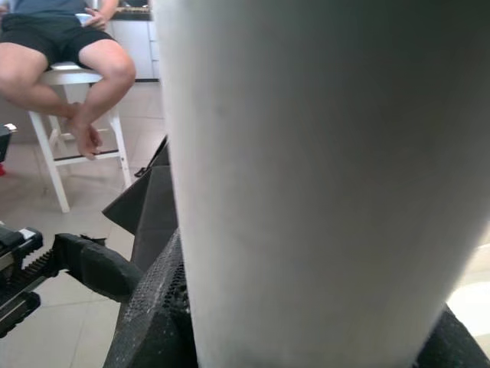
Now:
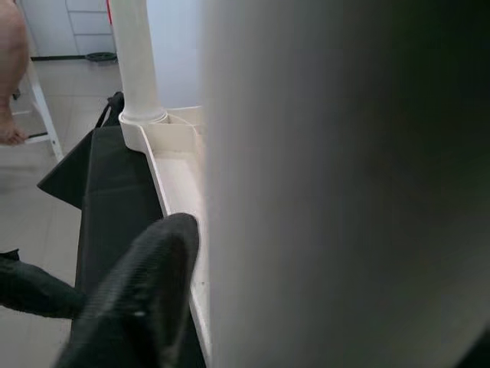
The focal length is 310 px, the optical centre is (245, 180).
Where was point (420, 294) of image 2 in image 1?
out of view
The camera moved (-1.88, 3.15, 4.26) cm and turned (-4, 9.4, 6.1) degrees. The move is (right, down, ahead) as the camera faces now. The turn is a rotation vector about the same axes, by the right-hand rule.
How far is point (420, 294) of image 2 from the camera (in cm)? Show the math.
In image 1: out of view, so can't triangulate
Depth ≈ 7.6 cm
